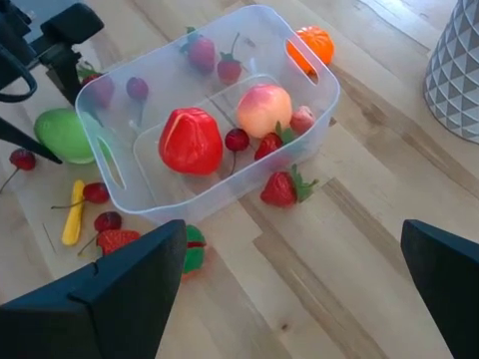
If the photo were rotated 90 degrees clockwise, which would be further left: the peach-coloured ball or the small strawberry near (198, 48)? The peach-coloured ball
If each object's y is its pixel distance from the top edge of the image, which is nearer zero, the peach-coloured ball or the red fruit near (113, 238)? The peach-coloured ball
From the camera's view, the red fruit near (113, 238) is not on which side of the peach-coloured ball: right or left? Right
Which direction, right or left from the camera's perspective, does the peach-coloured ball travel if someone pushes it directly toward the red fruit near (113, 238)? Left
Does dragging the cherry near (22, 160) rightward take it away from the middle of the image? No
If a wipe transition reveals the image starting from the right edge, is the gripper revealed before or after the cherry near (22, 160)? Before
